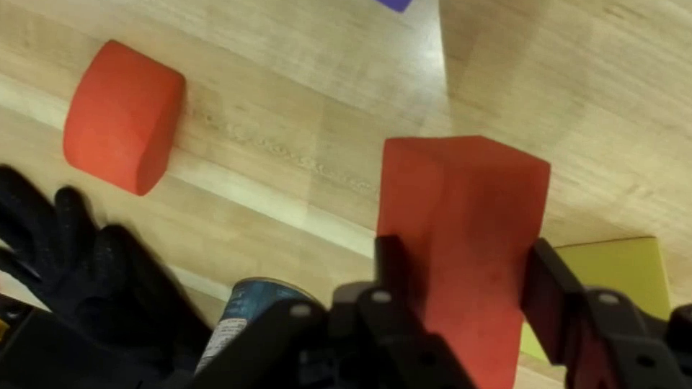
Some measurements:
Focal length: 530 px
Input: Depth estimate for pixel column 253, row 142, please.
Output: Approx. 273 mm.
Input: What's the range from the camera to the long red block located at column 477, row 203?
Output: Approx. 141 mm.
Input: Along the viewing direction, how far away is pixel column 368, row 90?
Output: Approx. 229 mm.
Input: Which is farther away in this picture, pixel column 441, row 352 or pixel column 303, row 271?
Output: Pixel column 303, row 271.
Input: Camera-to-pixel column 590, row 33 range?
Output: Approx. 184 mm.
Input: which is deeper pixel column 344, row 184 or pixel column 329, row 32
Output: Pixel column 344, row 184.
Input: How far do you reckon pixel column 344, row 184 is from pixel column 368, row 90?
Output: Approx. 64 mm.
